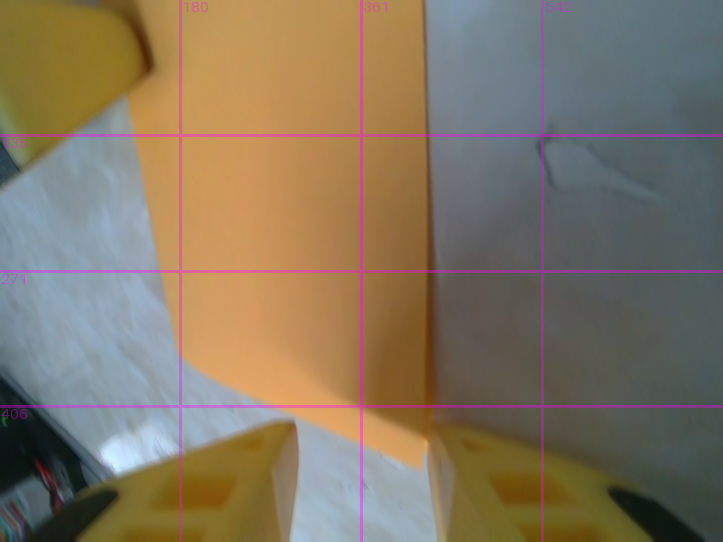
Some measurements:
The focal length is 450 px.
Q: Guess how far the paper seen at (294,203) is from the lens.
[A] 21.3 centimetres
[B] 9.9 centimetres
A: B
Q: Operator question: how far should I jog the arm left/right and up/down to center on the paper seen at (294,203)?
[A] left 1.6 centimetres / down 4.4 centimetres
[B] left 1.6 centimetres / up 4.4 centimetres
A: B
